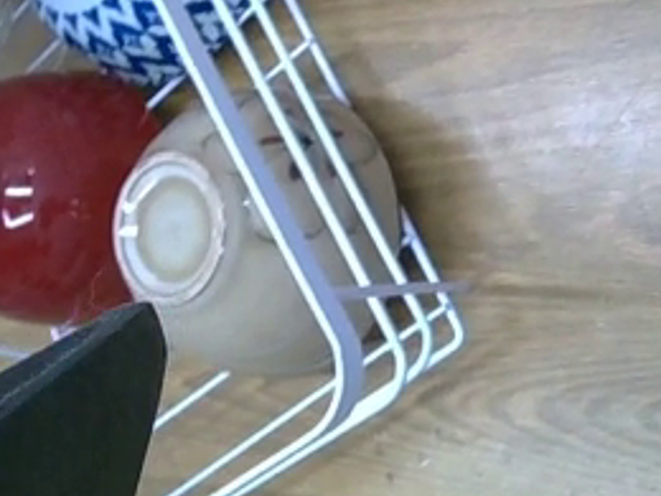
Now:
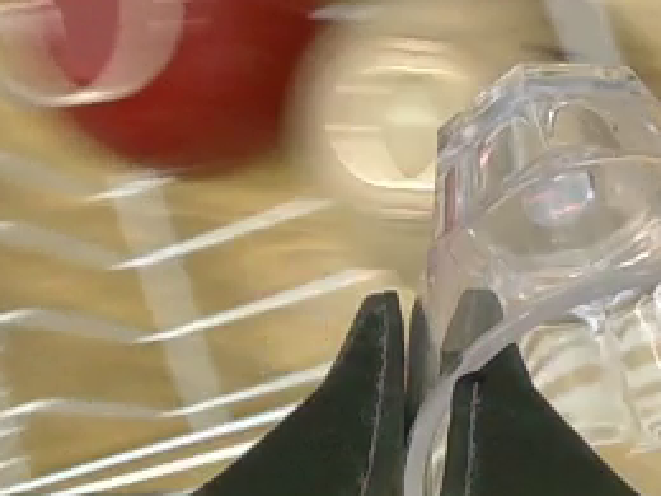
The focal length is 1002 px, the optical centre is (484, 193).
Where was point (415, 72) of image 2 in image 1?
[169, 182]
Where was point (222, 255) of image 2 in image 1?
hidden
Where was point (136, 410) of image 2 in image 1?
out of view
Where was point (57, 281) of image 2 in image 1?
hidden
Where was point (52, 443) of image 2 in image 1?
out of view
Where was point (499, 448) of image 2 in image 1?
on the gripper
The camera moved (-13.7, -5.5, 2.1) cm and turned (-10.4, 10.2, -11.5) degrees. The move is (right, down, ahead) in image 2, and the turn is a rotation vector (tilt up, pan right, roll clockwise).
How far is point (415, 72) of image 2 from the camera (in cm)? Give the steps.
Same point in image 1: (169, 182)
Lens distortion: small
Corrected for the turn = (169, 182) rotated by (10.4, -10.2, 11.5) degrees = (-22, -99)
Disparity in x = -22 - 415 = -437 px
Pixels from centre = -22 - 484 = -506 px
Depth = (focal length * move right - pixels from centre * move ahead) / disparity = (1002 * (-13.7) - (-506) * 2.1) / (-437) = (-13727.4 - (-1062.6)) / (-437) = -12664.8 / (-437) = 29.0 cm
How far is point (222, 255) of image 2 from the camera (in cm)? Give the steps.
Same point in image 1: hidden, so can't triangulate
Depth: about 40.8 cm
